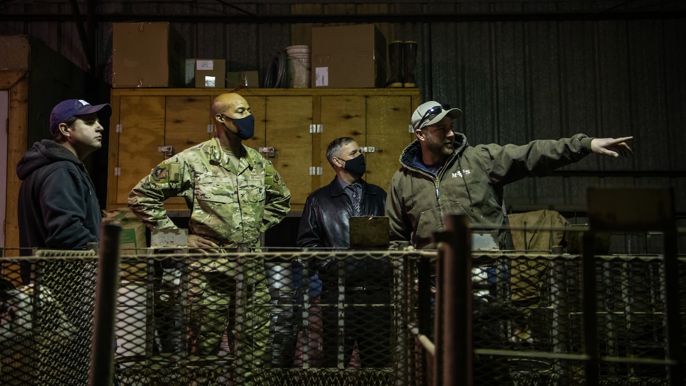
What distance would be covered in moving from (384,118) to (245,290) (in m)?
4.29

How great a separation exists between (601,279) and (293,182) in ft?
13.0

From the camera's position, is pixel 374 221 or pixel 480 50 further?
pixel 480 50

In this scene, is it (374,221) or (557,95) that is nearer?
(374,221)

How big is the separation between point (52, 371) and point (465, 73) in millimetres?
5958

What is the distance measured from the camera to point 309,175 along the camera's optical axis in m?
6.06

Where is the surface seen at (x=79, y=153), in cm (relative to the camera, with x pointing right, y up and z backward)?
(-150, 23, -339)

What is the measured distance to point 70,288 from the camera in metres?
2.09

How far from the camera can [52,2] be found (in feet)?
23.2

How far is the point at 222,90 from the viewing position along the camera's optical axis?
20.4ft

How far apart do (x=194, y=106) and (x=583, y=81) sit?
176 inches

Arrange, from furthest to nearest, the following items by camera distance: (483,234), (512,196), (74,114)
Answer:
(512,196)
(74,114)
(483,234)

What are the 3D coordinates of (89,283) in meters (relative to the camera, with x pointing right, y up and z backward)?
(-0.90, -0.32, -2.11)

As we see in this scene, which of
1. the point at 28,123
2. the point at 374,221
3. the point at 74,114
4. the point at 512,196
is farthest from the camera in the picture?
the point at 512,196

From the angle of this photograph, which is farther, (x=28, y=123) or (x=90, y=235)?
(x=28, y=123)

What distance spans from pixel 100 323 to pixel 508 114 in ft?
20.8

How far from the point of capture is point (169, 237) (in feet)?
8.75

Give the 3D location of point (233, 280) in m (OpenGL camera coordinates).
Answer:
(-0.61, -0.49, -3.35)

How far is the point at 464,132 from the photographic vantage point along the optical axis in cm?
707

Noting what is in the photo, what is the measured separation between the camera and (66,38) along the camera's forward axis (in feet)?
23.3

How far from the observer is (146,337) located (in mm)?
2029

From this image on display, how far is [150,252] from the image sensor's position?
2648 mm

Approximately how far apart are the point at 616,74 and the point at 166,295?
6.17 m
